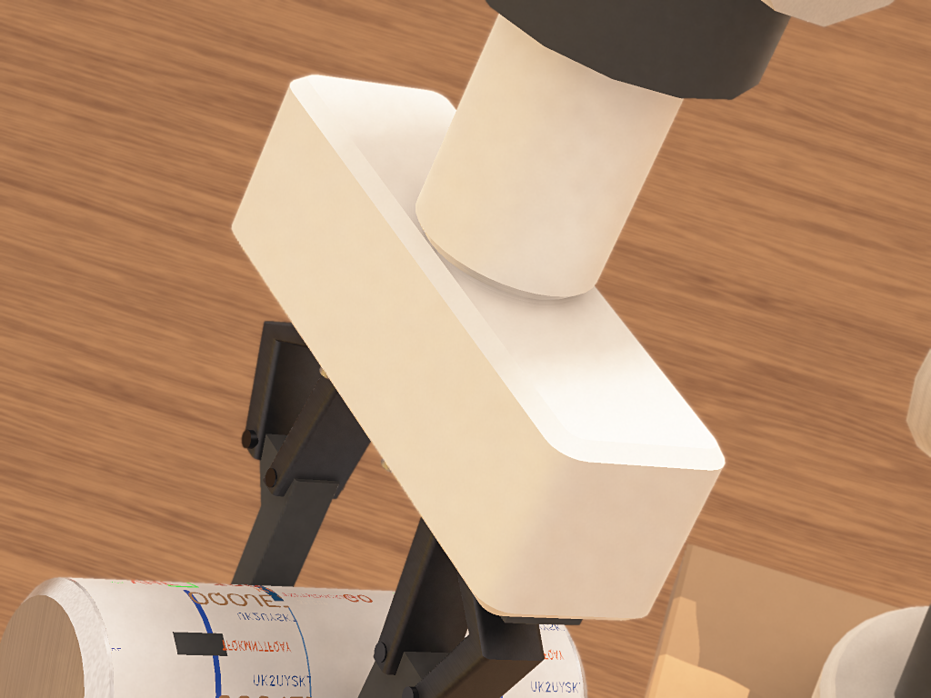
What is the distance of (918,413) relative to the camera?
1039 mm

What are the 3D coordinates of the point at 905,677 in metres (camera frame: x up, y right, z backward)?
(-0.106, 0.142, -1.103)

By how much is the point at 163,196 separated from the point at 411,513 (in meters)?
0.333

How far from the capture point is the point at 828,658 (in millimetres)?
1125

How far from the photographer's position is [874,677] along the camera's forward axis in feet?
3.664

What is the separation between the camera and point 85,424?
2.119m

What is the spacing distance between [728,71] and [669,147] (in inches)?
71.32

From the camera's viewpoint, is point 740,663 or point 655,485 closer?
point 655,485

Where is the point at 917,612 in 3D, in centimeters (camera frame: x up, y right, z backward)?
(-8.8, 15.1, -114.7)

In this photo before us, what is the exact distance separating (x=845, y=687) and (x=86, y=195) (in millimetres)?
1268

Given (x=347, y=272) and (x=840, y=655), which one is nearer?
(x=347, y=272)

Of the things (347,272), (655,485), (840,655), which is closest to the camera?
(655,485)

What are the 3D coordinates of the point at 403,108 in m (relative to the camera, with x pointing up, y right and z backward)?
(0.055, -0.014, -0.780)

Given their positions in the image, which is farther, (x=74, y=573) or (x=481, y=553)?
(x=74, y=573)

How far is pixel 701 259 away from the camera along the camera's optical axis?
2.395 metres

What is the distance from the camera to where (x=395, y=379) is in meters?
0.728

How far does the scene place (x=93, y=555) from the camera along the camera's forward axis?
2.028 meters

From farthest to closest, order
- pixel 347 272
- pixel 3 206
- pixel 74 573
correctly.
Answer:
pixel 3 206, pixel 74 573, pixel 347 272

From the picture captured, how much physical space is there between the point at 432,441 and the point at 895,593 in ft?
4.843

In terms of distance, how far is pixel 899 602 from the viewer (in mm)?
2152

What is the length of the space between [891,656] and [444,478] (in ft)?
1.469

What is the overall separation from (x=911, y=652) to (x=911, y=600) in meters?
1.066

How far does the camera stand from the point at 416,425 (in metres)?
0.719
